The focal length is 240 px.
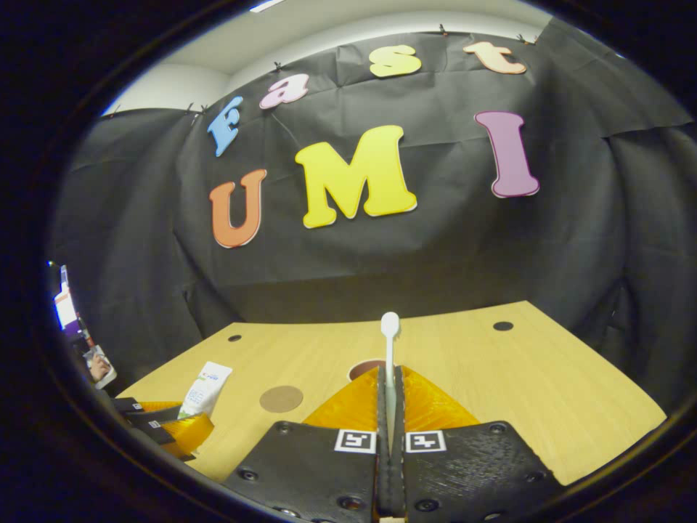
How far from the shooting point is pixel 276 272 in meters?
0.765

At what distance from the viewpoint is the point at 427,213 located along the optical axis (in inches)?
23.11

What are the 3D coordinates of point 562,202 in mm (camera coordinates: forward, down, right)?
(428, -206, 592)

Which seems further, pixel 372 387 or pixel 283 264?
pixel 283 264

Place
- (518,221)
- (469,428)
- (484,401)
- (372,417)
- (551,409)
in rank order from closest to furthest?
(469,428) → (372,417) → (551,409) → (484,401) → (518,221)

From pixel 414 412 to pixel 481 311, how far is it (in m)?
0.627

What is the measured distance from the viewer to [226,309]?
0.891m

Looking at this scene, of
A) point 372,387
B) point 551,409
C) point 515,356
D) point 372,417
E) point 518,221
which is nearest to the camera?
point 372,417

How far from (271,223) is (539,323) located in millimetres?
878

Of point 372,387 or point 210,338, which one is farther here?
point 210,338

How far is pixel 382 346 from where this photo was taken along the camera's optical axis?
53.2 cm

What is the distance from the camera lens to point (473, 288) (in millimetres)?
601

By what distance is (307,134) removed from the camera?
2.241ft

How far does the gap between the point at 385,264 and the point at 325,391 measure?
16.38 inches

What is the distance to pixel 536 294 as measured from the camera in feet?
1.745

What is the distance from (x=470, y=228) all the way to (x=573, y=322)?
53.1 centimetres

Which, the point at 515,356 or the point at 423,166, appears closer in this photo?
the point at 515,356

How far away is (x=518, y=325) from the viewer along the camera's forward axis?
45.0 centimetres

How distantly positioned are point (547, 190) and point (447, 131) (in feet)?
1.150

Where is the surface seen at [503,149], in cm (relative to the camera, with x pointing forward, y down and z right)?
(44.9, -35.1, 39.2)

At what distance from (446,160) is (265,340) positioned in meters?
0.813

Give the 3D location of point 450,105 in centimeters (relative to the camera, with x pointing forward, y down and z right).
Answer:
(50.3, -54.9, 27.3)

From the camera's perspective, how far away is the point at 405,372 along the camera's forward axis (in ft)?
0.421
